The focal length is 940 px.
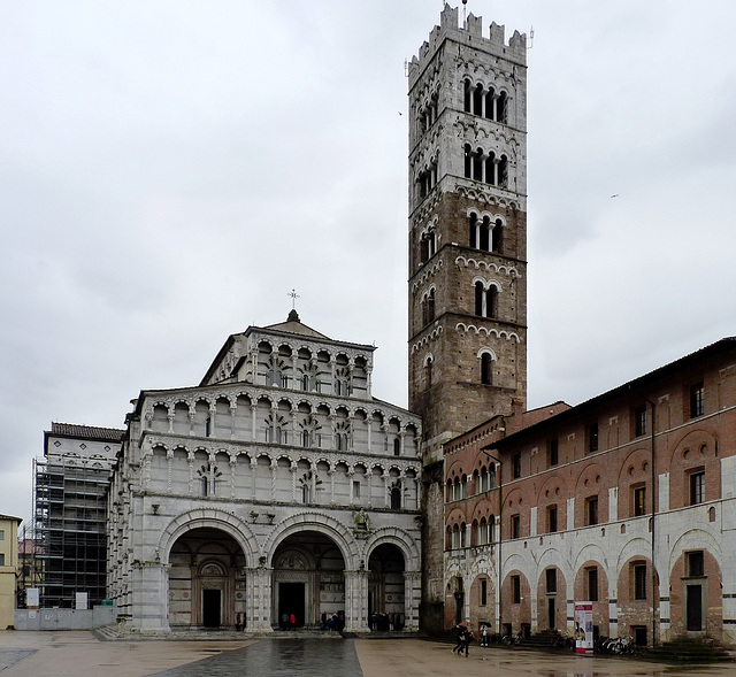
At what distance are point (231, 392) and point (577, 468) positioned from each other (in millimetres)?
21623

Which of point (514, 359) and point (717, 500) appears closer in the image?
point (717, 500)

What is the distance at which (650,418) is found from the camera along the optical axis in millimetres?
36344

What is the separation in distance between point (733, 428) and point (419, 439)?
28390mm

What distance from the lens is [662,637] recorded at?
112 feet

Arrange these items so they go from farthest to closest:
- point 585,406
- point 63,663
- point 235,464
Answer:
1. point 235,464
2. point 585,406
3. point 63,663

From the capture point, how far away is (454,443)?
54.0 m

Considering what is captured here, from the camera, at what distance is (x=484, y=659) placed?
3400 centimetres

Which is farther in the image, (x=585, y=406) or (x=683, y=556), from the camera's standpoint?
(x=585, y=406)

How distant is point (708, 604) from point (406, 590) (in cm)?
2637

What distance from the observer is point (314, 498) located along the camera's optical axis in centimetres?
5491

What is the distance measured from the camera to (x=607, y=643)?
36.5 m

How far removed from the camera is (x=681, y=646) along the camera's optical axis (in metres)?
32.2

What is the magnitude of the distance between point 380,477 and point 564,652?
20860 mm

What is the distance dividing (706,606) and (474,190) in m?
34.0

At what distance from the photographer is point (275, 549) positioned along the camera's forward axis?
176ft

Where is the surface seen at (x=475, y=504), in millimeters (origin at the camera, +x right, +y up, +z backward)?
(5850, -9010, -50906)

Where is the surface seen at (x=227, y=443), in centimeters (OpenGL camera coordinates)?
(-801, -595, -5319)

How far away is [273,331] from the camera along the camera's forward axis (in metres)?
55.9

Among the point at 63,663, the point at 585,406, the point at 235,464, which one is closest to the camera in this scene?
the point at 63,663

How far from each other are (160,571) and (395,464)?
1547 cm

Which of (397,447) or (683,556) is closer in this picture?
(683,556)

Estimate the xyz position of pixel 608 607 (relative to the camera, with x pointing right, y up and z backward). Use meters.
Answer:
(9.75, -10.88, -37.84)
